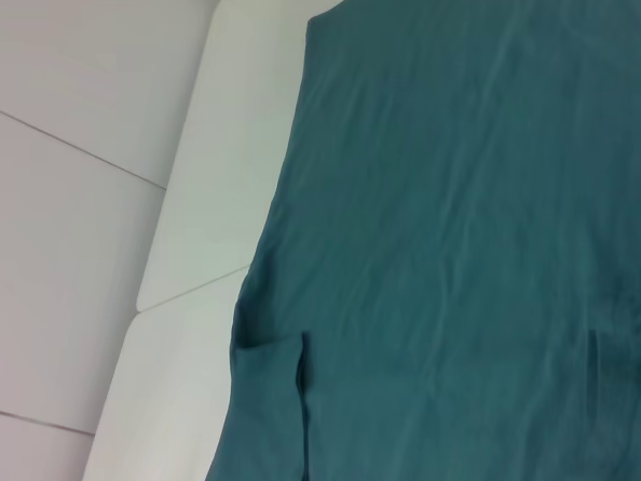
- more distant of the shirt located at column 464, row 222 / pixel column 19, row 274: Pixel column 19, row 274.
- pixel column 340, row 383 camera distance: 492 millimeters.
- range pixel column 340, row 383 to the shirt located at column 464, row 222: 152 millimeters.
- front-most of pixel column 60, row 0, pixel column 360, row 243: Pixel column 360, row 243.
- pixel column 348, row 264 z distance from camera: 546 millimeters.
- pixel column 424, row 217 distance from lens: 489 millimeters.
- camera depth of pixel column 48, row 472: 854 millimeters.
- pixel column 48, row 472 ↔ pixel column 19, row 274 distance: 263 millimeters.
